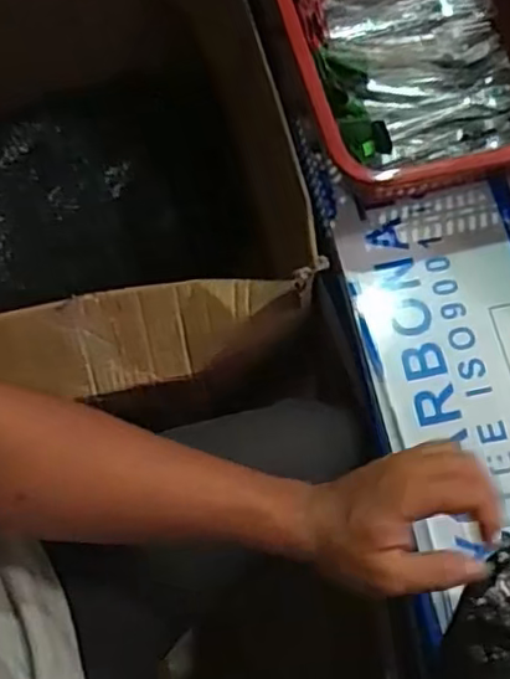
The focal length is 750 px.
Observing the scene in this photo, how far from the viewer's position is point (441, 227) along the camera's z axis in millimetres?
720

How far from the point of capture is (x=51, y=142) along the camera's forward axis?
118.0cm

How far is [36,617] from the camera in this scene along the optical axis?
1.557 feet

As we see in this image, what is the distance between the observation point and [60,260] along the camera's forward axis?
114.6 cm

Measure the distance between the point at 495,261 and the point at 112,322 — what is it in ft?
1.215

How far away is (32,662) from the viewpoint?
459mm

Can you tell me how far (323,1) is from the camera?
0.766 m

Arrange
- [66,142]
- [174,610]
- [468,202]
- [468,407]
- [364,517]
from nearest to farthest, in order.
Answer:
[364,517] → [468,407] → [468,202] → [174,610] → [66,142]

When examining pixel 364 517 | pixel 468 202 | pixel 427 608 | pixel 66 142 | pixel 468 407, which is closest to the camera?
pixel 364 517

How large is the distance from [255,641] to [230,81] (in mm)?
788

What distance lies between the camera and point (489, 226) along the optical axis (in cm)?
72.2

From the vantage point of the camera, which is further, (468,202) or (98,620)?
(98,620)

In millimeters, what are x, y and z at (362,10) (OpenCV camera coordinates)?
(112, -338, 775)

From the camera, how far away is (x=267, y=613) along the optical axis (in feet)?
3.318

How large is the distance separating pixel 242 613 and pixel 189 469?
631 millimetres

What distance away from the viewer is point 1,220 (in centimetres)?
114.1

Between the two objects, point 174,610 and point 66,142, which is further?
point 66,142

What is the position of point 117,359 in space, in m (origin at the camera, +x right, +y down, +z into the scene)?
(-0.131, 0.019, 0.739)

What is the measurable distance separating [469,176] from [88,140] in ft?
2.143

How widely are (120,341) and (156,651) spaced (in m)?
0.500

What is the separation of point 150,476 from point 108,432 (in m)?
0.035

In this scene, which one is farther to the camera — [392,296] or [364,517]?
[392,296]

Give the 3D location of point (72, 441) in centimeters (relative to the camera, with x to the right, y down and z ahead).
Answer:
(-10.1, 5.7, 43.2)
